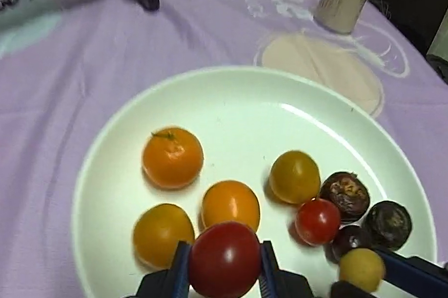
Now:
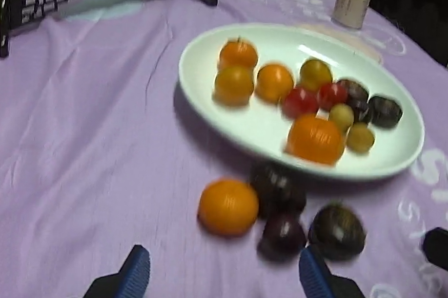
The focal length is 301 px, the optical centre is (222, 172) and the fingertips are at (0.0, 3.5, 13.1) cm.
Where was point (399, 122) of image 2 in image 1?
[406, 242]
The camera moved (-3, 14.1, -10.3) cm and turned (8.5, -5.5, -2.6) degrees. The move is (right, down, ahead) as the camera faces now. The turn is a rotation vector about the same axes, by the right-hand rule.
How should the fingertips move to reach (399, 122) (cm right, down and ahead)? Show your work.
Match in image 1: (406, 242)
Lens distortion: too large to triangulate
Depth ≈ 28.2 cm
Right of the camera ≈ 19.1 cm
Down from the camera ≈ -5.5 cm
Offset = (right, down, depth) - fingertips = (19.1, -5.5, 28.2) - (0.0, 3.5, 13.1) = (19.1, -9.0, 15.1) cm
Between the fingers? no
